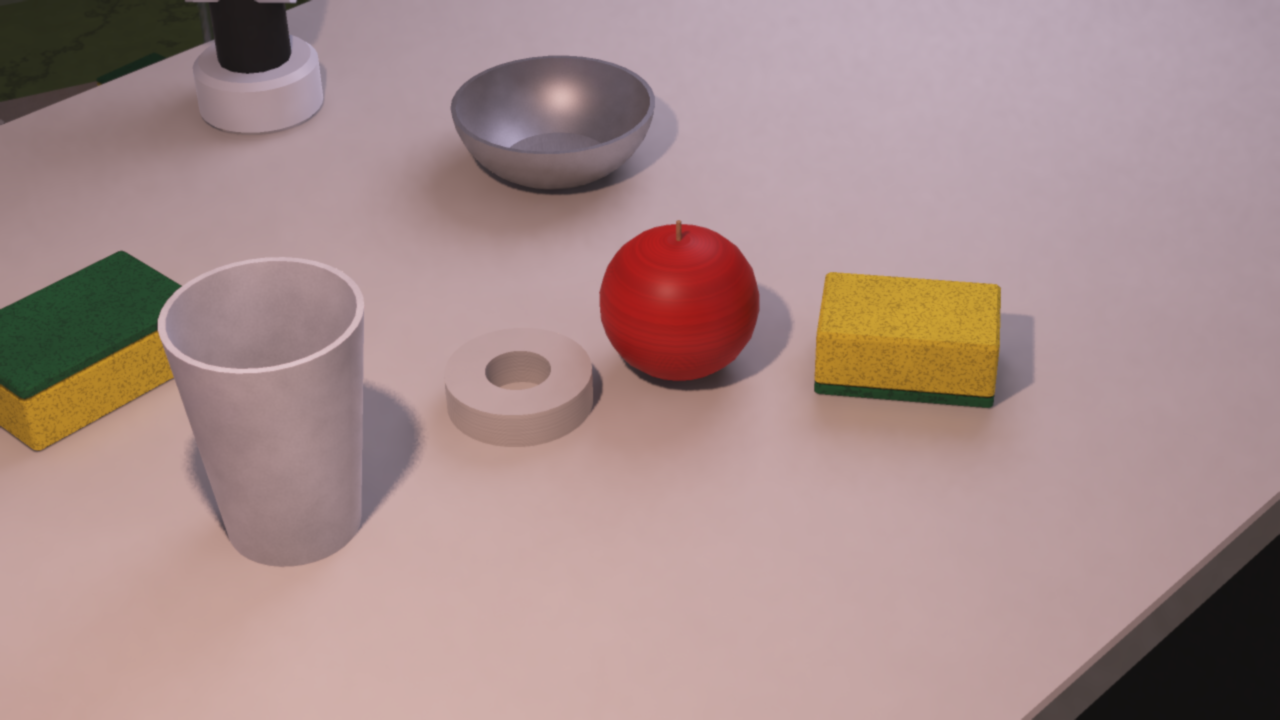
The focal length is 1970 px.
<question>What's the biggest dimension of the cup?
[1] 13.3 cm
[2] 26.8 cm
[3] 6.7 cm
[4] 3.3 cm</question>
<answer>[1]</answer>
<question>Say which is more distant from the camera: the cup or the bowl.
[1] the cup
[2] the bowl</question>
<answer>[2]</answer>
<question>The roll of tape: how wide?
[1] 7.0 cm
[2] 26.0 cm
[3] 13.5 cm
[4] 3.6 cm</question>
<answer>[1]</answer>
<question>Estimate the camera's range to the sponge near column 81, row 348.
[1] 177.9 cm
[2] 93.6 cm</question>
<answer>[2]</answer>
